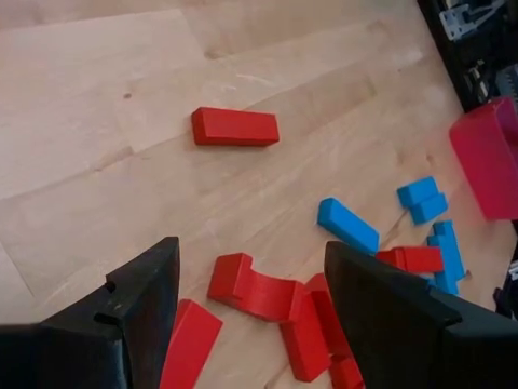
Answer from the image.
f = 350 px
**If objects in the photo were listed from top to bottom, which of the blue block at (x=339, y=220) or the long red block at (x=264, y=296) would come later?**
the long red block

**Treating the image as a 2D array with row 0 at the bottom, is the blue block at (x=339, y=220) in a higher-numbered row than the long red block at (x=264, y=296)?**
yes

